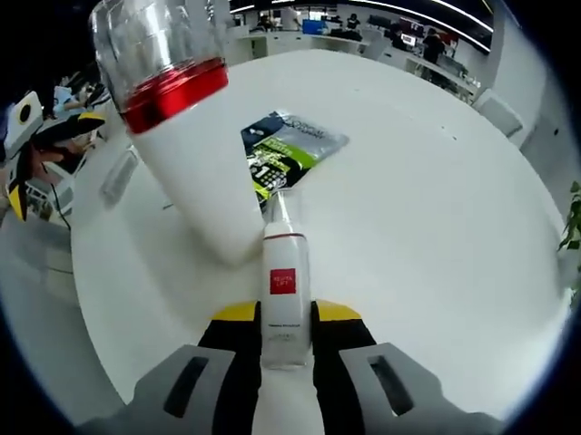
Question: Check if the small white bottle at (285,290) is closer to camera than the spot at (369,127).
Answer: Yes

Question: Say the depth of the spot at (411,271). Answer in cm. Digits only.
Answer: 12.9

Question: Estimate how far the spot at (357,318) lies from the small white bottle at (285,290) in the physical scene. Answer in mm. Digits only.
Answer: 43

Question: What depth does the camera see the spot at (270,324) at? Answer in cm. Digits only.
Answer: 9.1

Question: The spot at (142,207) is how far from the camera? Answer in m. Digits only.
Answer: 0.181

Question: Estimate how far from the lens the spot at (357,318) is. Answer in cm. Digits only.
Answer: 8.1

